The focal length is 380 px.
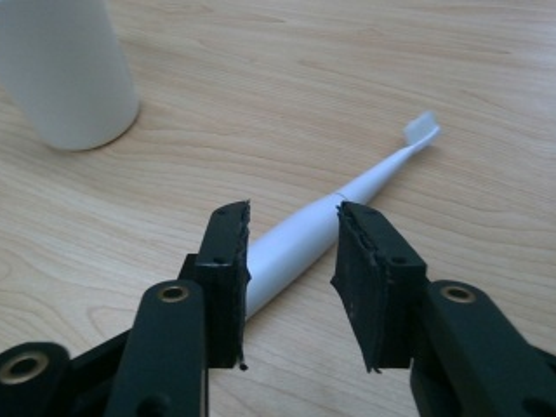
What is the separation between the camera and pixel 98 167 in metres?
0.23

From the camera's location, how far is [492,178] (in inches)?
8.37

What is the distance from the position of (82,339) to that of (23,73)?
0.14 metres

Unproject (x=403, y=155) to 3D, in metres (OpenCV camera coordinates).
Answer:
(0.068, -0.029, 0.208)

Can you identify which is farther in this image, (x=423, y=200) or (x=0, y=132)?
(x=0, y=132)

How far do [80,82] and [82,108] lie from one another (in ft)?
0.05

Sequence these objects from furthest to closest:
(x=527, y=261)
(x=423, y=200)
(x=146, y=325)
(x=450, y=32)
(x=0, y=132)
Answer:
(x=450, y=32), (x=0, y=132), (x=423, y=200), (x=527, y=261), (x=146, y=325)

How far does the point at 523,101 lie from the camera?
0.25 meters

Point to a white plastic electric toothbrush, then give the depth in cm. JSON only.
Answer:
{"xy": [303, 233], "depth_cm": 17.3}

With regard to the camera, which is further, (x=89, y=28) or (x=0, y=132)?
(x=0, y=132)

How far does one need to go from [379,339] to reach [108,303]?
0.467 ft

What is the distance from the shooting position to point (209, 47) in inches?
12.09

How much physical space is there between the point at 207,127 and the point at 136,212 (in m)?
0.08

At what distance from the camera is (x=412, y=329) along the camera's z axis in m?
0.08

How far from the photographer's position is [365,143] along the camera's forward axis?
0.23 metres

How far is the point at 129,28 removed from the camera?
1.094ft

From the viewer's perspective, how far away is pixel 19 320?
172mm

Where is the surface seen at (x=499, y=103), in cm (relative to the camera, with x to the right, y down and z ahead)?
(14.3, -6.8, 25.0)
